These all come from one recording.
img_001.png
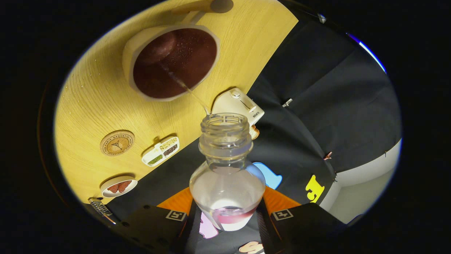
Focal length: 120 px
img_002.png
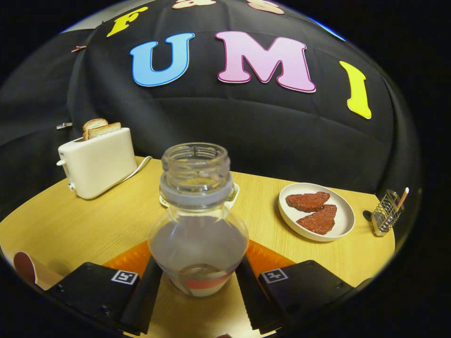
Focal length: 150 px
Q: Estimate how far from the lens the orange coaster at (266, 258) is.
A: 9.5 cm
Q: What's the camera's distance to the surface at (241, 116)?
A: 49.1 cm
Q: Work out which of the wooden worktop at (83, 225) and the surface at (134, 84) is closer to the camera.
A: the wooden worktop at (83, 225)
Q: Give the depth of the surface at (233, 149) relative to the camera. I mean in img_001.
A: 7.5 cm
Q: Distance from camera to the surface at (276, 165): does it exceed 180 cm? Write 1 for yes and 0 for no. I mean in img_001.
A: 0
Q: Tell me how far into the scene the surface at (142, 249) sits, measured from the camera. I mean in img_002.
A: 9.7 cm
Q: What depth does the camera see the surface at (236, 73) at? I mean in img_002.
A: 42.6 cm
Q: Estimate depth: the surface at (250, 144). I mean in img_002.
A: 52.4 cm
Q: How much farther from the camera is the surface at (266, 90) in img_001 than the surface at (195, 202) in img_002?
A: 91.1 cm
